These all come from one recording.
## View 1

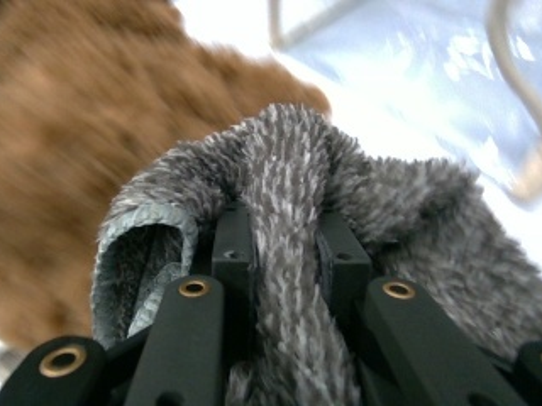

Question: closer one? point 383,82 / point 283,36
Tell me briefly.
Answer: The closer one is point 383,82.

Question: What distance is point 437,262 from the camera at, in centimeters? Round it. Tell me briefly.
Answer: It's 10 centimetres away.

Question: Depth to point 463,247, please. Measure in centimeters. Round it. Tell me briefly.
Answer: 10 centimetres or so.

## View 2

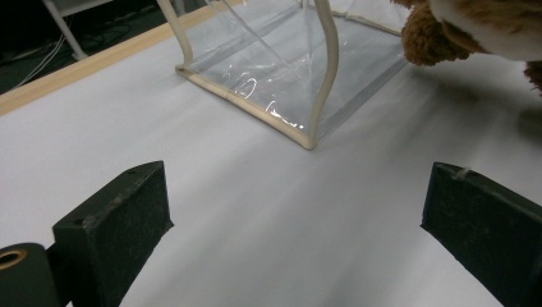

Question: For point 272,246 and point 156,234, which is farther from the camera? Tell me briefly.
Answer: My answer is point 272,246.

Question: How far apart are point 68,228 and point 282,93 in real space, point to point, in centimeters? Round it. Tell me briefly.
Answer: About 27 centimetres, straight-line.

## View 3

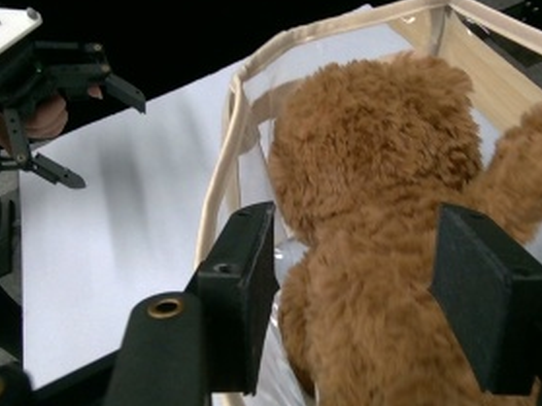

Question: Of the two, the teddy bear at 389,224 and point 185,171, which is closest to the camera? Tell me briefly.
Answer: The teddy bear at 389,224 sits closer.

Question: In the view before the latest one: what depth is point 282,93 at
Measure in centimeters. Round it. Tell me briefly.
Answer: Somewhere near 31 centimetres.

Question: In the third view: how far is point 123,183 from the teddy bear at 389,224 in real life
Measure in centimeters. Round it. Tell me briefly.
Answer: About 38 centimetres.

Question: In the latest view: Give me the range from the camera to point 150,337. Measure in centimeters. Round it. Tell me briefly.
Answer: Looks like 6 centimetres.

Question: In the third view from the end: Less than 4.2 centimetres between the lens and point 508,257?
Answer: No.

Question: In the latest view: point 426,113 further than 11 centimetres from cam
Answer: Yes.

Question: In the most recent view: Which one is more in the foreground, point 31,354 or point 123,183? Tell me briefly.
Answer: Point 31,354, by the look of it.

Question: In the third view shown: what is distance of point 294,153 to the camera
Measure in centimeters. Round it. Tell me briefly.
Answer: About 24 centimetres from the camera.

